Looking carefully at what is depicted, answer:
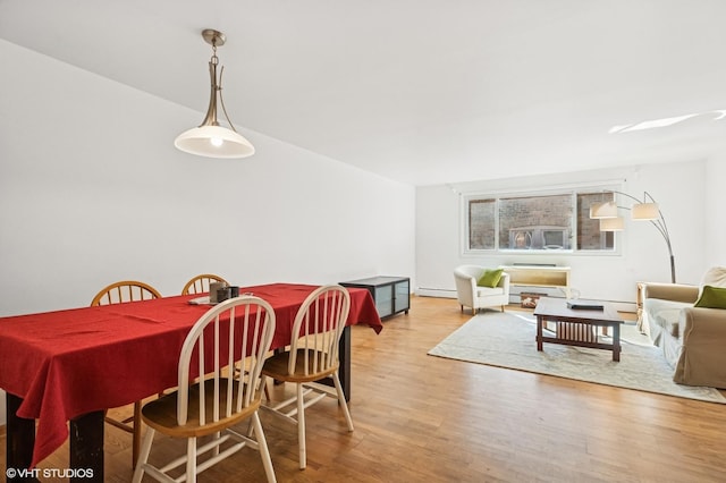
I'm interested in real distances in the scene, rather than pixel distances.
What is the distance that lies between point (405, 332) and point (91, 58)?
408 cm

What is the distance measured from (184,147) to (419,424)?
7.66 feet

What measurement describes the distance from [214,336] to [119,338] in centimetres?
33

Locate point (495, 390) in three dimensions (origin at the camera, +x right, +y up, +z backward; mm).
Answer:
(1060, -1196, -2793)

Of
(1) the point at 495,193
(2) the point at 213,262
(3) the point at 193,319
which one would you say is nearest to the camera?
(3) the point at 193,319

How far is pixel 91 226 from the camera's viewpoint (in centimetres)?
262

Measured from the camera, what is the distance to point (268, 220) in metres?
4.10

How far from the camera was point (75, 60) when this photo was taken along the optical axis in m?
2.46

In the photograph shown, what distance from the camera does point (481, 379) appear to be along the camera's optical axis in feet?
9.93

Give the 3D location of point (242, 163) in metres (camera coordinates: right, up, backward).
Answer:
(-1.32, 0.85, -3.79)

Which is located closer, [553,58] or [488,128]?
[553,58]

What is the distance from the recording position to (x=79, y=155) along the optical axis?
257 cm

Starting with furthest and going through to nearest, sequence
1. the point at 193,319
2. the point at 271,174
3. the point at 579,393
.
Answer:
1. the point at 271,174
2. the point at 579,393
3. the point at 193,319

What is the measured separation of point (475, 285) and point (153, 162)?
465 centimetres

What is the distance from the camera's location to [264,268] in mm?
4035

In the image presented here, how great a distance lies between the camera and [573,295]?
20.2 feet

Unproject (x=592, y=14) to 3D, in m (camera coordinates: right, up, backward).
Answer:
(1.25, 1.24, -1.90)

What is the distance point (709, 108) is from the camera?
3.21 meters

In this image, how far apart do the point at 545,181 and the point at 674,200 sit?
1.86 meters

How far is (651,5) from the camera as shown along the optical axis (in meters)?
1.83

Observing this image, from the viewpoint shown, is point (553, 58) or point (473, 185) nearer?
point (553, 58)

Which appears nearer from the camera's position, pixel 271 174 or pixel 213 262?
pixel 213 262

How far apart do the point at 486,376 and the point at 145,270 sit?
3.07 metres
